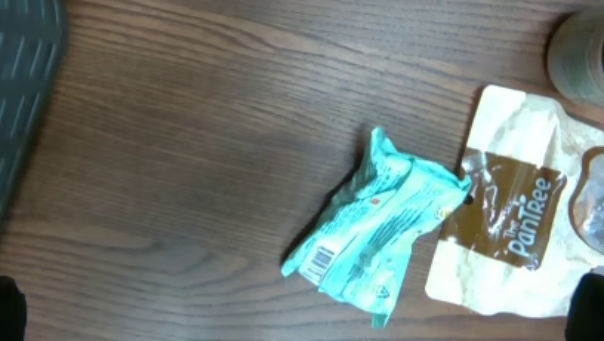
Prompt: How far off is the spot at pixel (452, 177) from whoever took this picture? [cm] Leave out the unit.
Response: 31.3

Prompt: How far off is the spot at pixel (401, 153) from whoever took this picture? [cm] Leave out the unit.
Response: 33.9

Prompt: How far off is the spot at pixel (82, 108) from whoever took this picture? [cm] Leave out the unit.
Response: 32.1

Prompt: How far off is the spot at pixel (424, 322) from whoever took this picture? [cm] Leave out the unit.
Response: 36.6

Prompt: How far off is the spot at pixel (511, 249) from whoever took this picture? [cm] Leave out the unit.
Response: 34.6

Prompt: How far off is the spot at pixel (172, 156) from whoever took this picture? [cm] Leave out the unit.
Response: 33.1

